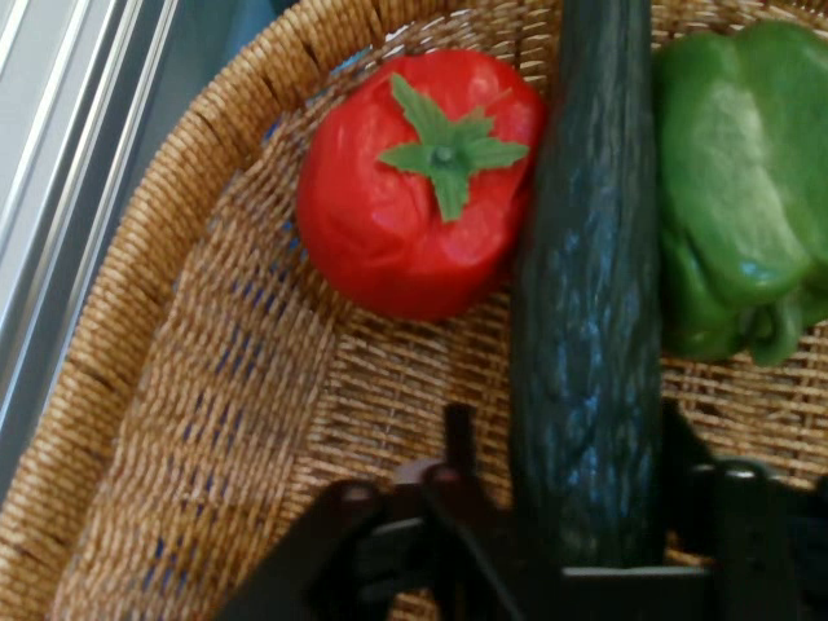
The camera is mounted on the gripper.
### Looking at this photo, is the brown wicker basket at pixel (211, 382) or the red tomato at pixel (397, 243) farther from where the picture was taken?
brown wicker basket

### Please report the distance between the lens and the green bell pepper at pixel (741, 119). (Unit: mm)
192

